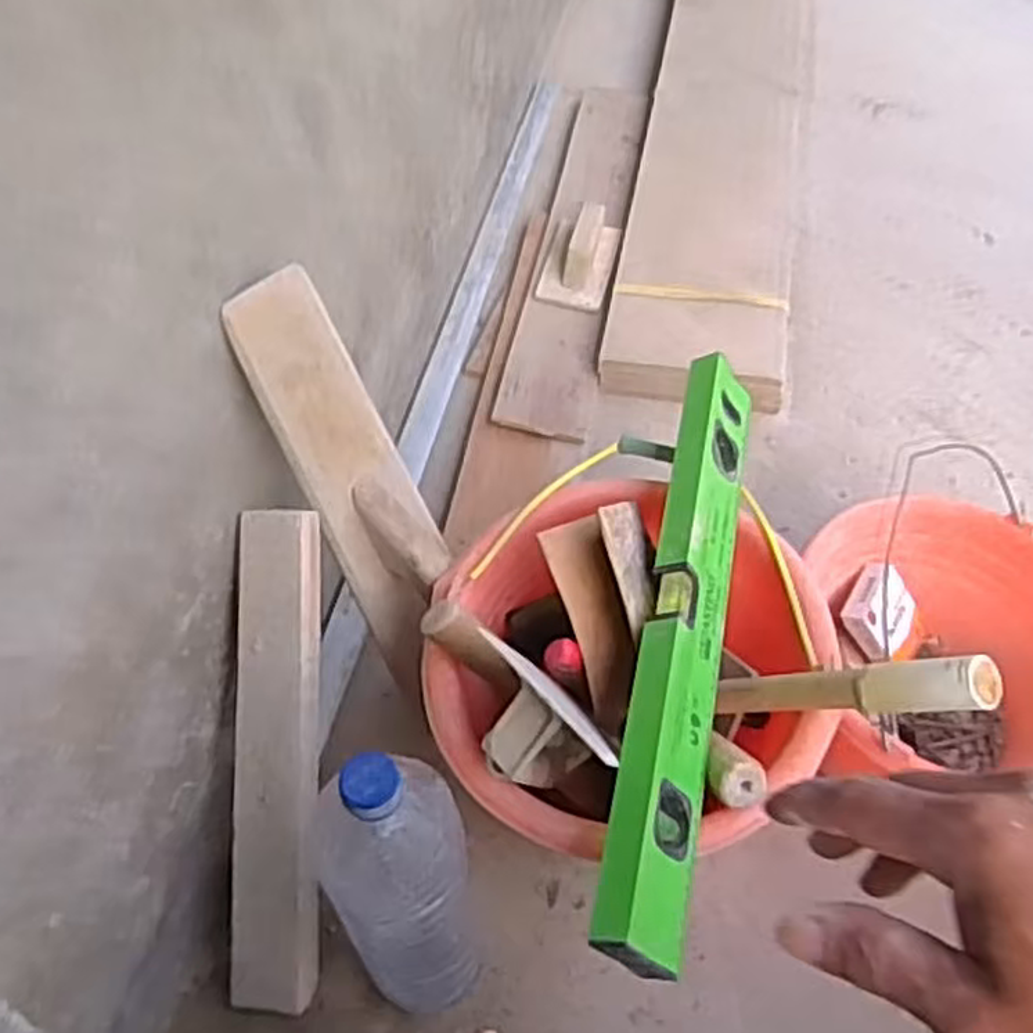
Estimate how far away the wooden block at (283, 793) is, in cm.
70.9
